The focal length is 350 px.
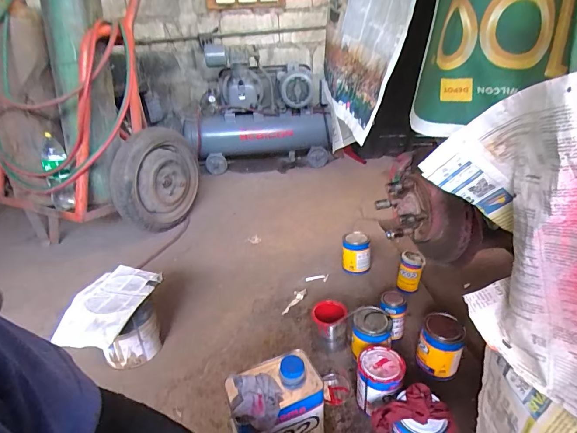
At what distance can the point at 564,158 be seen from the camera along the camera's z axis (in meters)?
0.251

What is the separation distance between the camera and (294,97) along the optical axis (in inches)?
91.54

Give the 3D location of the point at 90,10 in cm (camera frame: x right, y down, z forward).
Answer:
(-80.3, -83.3, 142.4)

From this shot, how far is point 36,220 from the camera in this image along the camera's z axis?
1731 mm

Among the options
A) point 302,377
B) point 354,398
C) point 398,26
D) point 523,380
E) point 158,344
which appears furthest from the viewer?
point 158,344

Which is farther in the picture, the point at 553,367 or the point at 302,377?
the point at 302,377

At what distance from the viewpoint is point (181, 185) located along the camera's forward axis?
1764 mm

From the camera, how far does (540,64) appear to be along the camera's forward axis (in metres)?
0.280

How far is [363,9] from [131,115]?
1.748 meters

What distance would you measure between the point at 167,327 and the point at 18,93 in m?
1.202

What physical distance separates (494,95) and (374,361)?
666 millimetres

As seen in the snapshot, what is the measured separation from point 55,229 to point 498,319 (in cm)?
178.4

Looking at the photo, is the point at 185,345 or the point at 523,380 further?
the point at 185,345

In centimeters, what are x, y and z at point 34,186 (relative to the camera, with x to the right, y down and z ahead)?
(-118.5, -13.7, 163.9)

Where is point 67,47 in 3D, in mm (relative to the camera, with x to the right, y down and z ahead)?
(-929, -710, 1477)

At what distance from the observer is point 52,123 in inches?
59.52

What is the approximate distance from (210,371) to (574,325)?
891mm

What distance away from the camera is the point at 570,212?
263 millimetres

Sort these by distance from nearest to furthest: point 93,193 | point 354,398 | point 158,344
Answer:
1. point 354,398
2. point 158,344
3. point 93,193

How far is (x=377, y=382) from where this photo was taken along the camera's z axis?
2.552 feet

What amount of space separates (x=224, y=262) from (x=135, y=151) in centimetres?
63.9

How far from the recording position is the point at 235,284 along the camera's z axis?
1.338 meters
